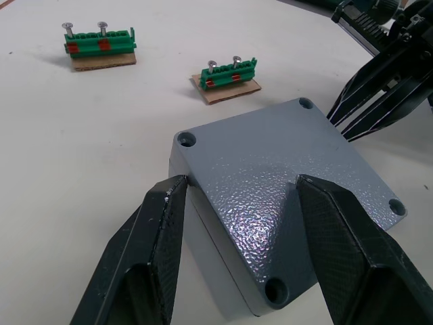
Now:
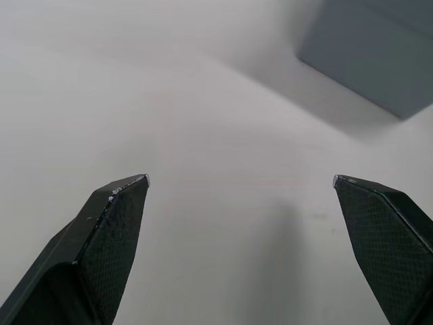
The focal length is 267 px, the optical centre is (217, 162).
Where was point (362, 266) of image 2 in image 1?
on the gripper
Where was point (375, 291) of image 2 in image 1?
on the gripper
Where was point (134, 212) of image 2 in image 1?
on the gripper
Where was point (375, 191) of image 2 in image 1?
on the gripper
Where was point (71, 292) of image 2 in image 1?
on the gripper
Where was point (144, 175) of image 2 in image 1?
on the gripper
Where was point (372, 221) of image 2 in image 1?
on the gripper
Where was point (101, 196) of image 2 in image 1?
on the gripper
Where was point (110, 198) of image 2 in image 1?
on the gripper
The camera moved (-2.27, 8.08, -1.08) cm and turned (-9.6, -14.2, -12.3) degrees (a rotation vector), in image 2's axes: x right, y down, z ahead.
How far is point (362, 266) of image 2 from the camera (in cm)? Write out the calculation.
In image 1: it moves with the camera, so can't triangulate
Depth ≈ 7.9 cm
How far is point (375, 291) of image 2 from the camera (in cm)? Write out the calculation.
In image 1: it moves with the camera, so can't triangulate
Depth ≈ 7.5 cm
